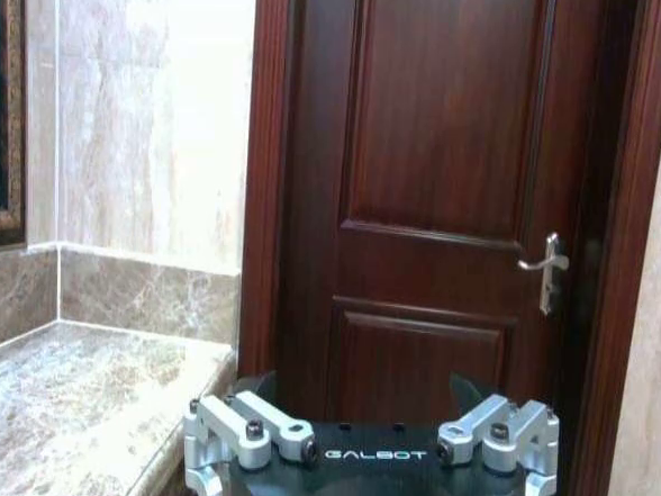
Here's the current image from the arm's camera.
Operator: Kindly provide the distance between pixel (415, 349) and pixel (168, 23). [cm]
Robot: Approx. 73.0 cm.
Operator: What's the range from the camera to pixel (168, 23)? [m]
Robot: Approx. 0.740 m.
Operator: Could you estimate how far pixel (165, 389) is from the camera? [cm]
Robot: Approx. 58.7 cm.
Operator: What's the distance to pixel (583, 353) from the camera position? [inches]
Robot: Approx. 29.6 in.
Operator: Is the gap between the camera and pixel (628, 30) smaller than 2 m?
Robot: Yes.
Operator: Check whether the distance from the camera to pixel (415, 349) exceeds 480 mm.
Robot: Yes.
